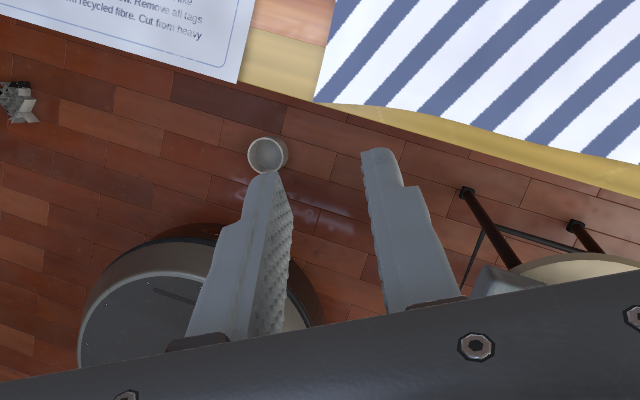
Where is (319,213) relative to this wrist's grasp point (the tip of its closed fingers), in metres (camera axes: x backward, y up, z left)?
(-0.894, -0.037, 0.003)

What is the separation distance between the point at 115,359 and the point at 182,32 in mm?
883

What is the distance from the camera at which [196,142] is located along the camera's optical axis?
3.460ft

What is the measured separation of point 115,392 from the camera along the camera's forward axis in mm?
66

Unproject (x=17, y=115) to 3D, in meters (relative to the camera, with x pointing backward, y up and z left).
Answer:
(-1.078, 0.209, 0.747)

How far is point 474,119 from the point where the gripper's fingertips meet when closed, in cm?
11.6

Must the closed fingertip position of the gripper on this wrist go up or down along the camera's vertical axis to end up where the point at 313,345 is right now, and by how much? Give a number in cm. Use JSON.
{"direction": "down", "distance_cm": 2.6}

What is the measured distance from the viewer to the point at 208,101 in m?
1.026

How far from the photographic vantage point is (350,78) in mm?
235

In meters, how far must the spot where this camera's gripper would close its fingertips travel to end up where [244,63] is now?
0.124

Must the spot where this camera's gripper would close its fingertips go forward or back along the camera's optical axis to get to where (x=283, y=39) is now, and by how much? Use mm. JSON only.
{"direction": "forward", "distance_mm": 85}

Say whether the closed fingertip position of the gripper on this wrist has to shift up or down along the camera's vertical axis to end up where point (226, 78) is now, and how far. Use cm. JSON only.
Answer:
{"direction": "up", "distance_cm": 6.3}

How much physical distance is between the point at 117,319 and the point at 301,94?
2.733 ft

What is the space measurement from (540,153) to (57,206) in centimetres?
123.7

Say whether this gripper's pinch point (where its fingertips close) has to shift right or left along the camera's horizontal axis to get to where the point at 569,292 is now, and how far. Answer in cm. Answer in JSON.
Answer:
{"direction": "right", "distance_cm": 3.3}

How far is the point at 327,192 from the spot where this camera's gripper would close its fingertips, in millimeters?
877

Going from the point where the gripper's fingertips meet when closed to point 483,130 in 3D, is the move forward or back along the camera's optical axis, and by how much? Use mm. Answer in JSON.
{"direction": "forward", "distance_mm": 79}

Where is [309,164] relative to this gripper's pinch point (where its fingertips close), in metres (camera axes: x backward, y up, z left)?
(-0.868, 0.078, 0.026)

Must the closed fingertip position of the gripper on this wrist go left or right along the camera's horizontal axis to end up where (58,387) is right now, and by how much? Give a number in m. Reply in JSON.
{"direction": "left", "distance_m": 0.044}

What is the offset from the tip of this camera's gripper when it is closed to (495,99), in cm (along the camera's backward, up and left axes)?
(-7.3, 4.7, -8.9)
